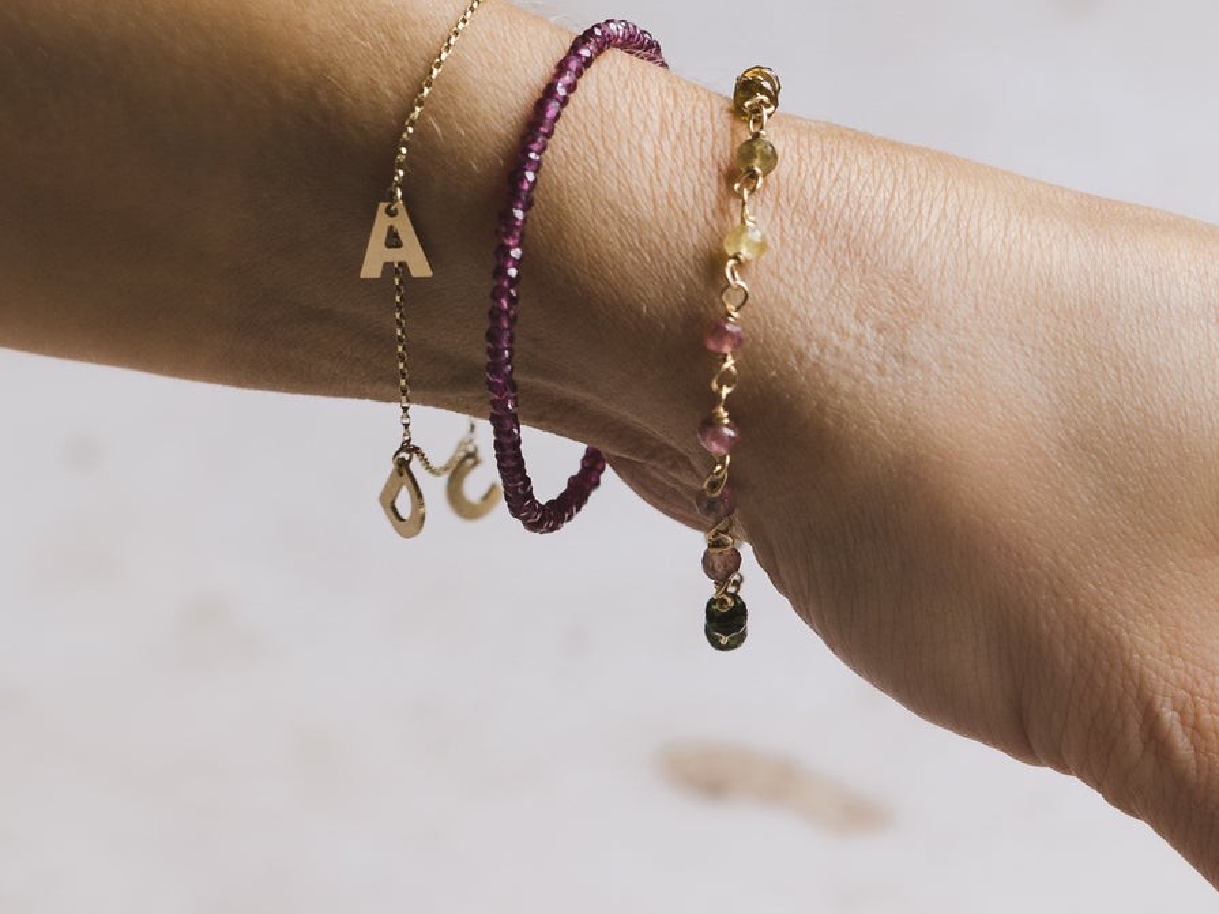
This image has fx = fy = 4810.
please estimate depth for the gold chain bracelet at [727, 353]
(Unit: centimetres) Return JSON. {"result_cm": 56.1}
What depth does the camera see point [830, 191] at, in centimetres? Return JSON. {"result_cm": 57.1}
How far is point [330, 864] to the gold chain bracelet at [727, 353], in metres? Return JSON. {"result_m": 0.191}
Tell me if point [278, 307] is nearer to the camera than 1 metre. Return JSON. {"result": true}
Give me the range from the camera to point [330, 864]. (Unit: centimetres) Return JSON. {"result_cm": 72.4}
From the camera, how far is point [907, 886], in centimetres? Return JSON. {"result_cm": 71.5}
